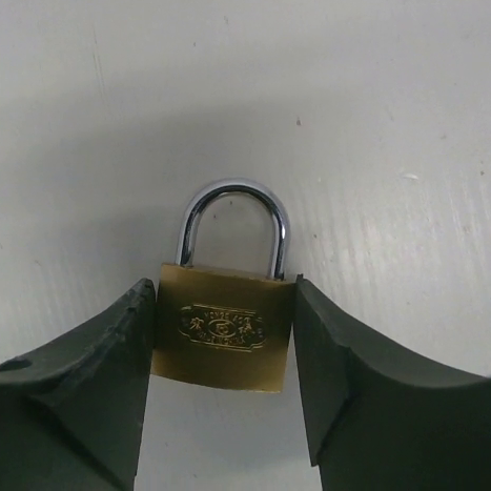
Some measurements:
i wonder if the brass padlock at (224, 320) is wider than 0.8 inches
Yes.
